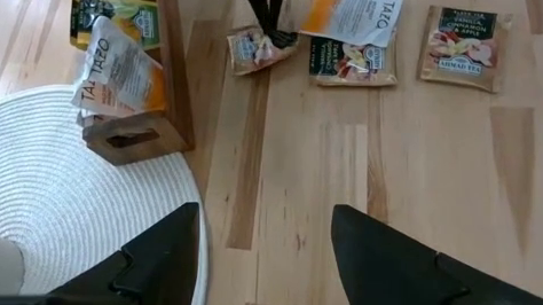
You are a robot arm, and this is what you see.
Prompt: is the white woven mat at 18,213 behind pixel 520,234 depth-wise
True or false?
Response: True.

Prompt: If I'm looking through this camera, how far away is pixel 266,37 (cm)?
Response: 36.5

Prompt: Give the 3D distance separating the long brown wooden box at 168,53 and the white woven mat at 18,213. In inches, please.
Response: 8.2

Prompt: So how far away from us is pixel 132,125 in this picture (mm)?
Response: 285

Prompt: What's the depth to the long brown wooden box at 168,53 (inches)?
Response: 12.6

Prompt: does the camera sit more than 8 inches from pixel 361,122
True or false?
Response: True.

